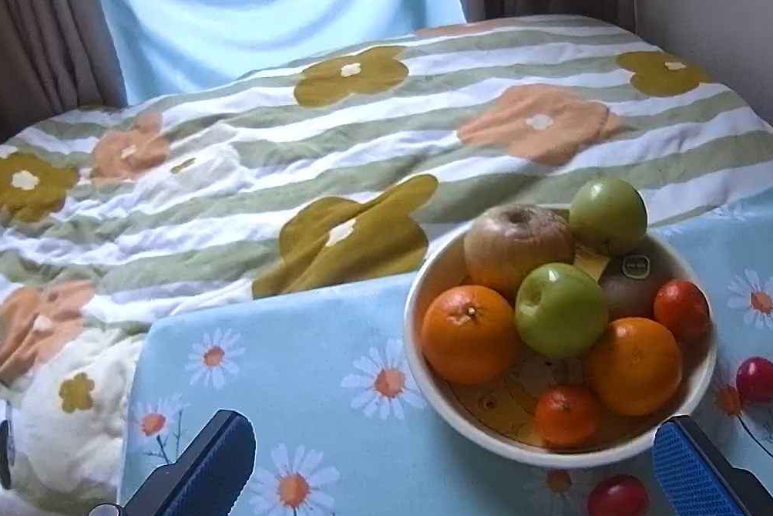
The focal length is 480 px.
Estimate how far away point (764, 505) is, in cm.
6.6
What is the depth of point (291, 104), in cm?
93.9
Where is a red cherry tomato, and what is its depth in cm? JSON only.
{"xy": [620, 500], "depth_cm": 22.0}
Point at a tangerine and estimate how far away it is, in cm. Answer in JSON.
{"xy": [633, 367], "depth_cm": 24.4}
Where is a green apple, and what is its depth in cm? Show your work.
Location: (559, 301)
Edge pixels: (561, 263), (561, 356)
Size in pixels = 356 - 263 = 93 px
Actual size ≈ 5.2 cm
Distance = focal length × actual size / size in pixels = 480 × 5.2 / 93 = 26.8 cm
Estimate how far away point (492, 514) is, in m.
0.246
